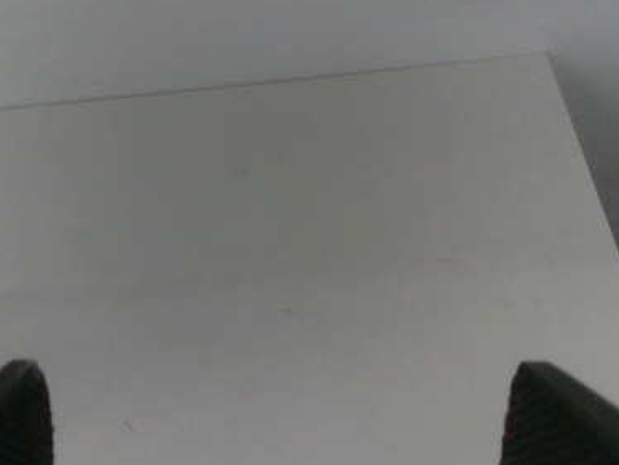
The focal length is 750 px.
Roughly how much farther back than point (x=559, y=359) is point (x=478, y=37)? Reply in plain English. Along the optical axis, point (x=478, y=37) is offset behind point (x=559, y=359) by 13.7 centimeters.
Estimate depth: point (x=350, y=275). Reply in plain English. From the viewpoint of this photo, point (x=350, y=275) is 54.6 centimeters away.
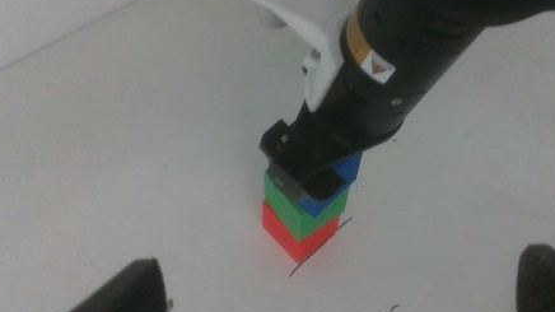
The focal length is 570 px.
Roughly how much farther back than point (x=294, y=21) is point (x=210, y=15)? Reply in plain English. Along the optical axis, point (x=210, y=15) is offset behind point (x=294, y=21) by 41.6 centimeters.
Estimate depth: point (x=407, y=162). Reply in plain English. From the viewpoint of this photo, point (x=407, y=162) is 58.7 centimeters away.
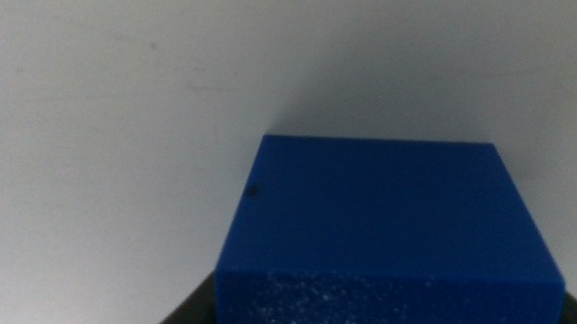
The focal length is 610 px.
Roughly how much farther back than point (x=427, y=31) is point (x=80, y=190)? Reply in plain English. Along the optical axis, point (x=80, y=190) is offset behind point (x=427, y=31) by 2.1 centimeters.
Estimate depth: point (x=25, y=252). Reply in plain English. From the viewpoint of this photo, point (x=25, y=252) is 15.3 centimeters away.
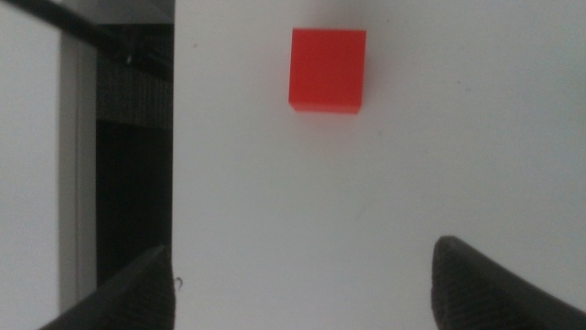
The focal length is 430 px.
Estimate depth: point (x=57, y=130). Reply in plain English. From the viewpoint of this photo, point (x=57, y=130) is 34.7 centimeters away.
